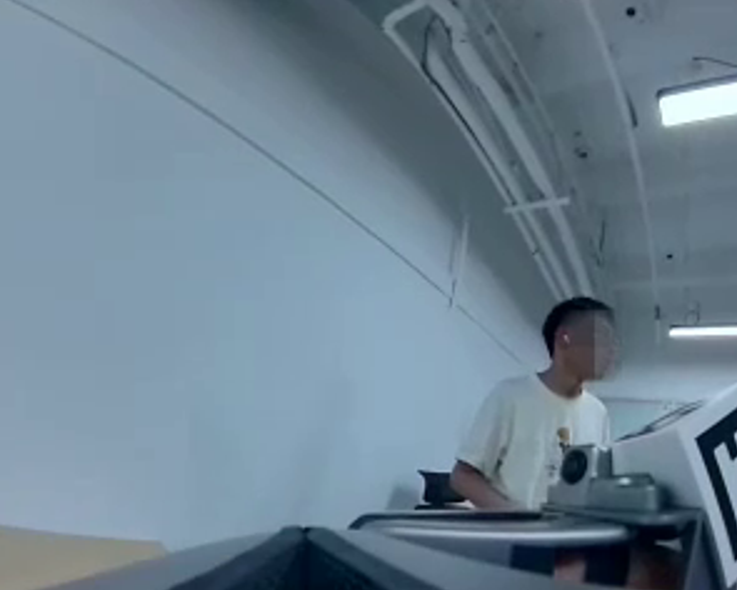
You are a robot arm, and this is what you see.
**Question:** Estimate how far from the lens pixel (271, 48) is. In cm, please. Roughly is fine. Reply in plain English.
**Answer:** The depth of pixel (271, 48) is 135 centimeters.

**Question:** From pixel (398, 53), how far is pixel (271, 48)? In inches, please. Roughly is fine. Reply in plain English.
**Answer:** The segment joining pixel (398, 53) and pixel (271, 48) has a length of 41 inches.

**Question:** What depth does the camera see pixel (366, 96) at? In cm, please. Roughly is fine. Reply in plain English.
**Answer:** The depth of pixel (366, 96) is 178 centimeters.

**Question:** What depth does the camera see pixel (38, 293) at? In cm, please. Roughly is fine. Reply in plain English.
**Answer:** The distance between the lens and pixel (38, 293) is 69 centimeters.

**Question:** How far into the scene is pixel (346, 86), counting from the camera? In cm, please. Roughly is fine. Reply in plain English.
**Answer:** Pixel (346, 86) appears at a camera distance of 167 centimeters.

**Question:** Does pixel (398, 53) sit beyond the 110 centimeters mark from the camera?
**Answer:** yes

